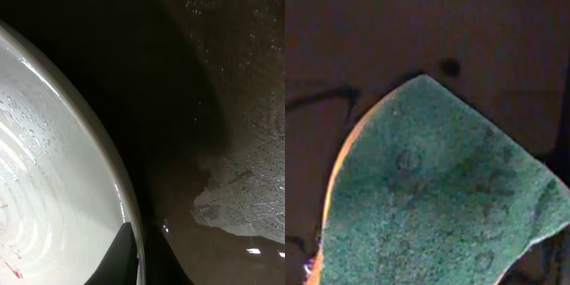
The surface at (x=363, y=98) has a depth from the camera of 15.3 centimetres.
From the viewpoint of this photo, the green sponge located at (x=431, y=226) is 13.2 centimetres away.
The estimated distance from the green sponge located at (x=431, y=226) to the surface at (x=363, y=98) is 5.1 centimetres.
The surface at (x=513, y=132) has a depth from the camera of 15.4 centimetres.
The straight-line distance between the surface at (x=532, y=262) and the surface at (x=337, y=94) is 9.1 centimetres.
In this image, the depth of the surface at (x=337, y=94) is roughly 15.3 centimetres.
